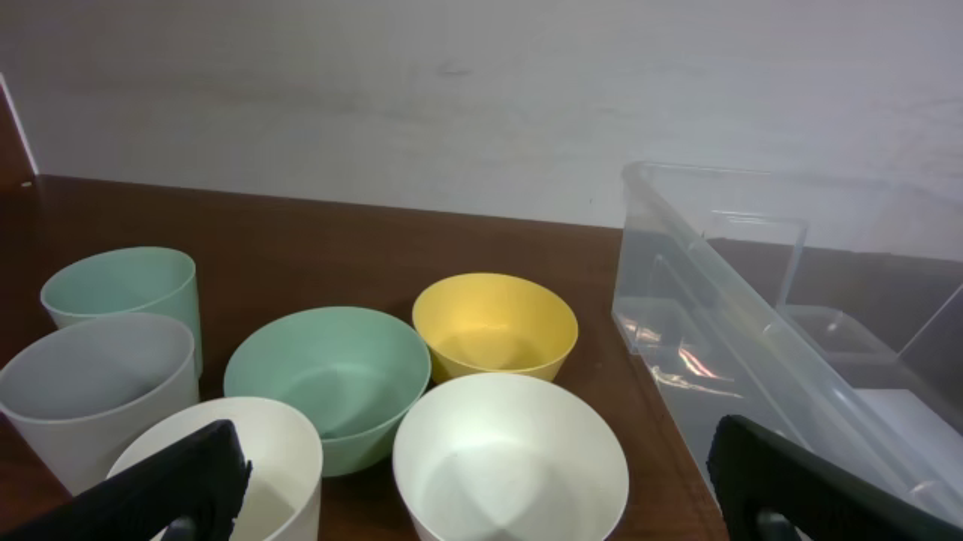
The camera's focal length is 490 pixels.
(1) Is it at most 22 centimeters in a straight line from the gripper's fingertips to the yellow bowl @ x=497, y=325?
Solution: No.
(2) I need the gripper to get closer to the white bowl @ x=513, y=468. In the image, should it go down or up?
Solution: Down.
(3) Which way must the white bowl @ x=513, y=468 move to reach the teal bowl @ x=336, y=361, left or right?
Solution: Left.
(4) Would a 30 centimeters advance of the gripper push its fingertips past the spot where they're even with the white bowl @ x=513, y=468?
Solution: Yes.
